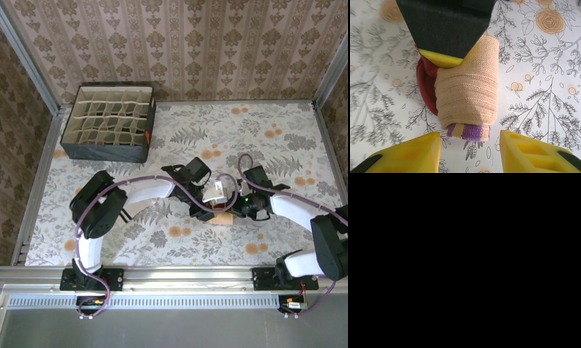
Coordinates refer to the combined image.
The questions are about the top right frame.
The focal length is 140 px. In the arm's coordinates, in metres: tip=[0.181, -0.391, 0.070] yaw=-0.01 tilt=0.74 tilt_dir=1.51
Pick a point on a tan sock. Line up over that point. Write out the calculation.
Tan sock: pixel (467, 90)
Going straight down, the gripper lands at: (468, 137)
Gap right in the image ≈ 0.000 m
Gap up in the image ≈ 0.033 m
Image right, in the arm's axes = (cos(yaw), sin(yaw)) = (cos(-0.01), sin(-0.01)) = (1.000, -0.010)
Image up, in the arm's axes = (-sin(yaw), cos(yaw)) = (0.010, 1.000)
Move = gap right × image right + gap up × image up = 0.000 × (1.000, -0.010) + 0.033 × (0.010, 1.000) = (0.000, 0.033) m
New position = tip + move = (0.181, -0.391) + (0.000, 0.033) = (0.181, -0.358) m
Distance to move = √(0.000² + 0.033²) = 0.033 m
Already lined up (within 0.02 m)? 0.033 ≥ 0.02, so no
